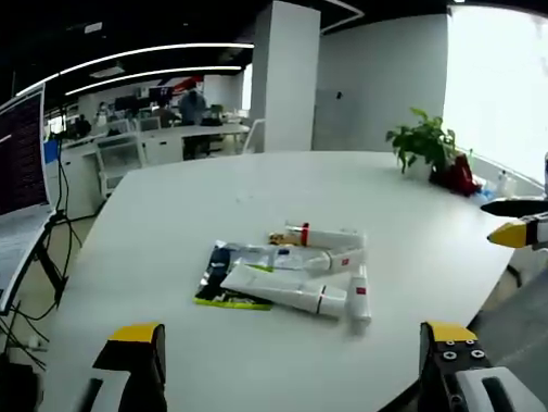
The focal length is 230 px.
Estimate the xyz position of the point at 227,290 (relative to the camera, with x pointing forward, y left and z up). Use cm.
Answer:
(33.8, 7.5, -13.1)

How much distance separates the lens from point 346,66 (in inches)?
117.22

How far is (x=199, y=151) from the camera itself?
3344 millimetres

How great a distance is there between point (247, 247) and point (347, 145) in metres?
3.260

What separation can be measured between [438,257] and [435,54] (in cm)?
271.2

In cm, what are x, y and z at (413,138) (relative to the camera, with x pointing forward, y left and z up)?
(89.9, -64.4, 32.8)

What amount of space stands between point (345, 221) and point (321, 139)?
3.501m

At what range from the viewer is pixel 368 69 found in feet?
8.672

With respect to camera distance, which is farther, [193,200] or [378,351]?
[193,200]

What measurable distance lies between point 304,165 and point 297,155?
199mm

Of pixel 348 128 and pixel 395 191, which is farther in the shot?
pixel 348 128

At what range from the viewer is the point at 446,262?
392mm

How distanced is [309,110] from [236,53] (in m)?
3.632

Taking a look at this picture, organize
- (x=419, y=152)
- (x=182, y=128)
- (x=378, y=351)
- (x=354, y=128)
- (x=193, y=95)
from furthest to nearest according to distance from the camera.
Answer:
(x=193, y=95), (x=354, y=128), (x=182, y=128), (x=419, y=152), (x=378, y=351)

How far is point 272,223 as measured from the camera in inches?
21.42

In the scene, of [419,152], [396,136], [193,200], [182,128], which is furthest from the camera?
[182,128]

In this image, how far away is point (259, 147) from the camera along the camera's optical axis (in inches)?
117.84

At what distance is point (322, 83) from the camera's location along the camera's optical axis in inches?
138.02

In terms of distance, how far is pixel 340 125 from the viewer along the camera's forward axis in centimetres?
335.9

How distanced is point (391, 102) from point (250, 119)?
196.0 centimetres

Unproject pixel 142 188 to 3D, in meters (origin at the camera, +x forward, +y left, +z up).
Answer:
(0.770, 0.498, 0.072)

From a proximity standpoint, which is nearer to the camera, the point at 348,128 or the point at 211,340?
the point at 211,340

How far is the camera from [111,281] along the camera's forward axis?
33.5 centimetres
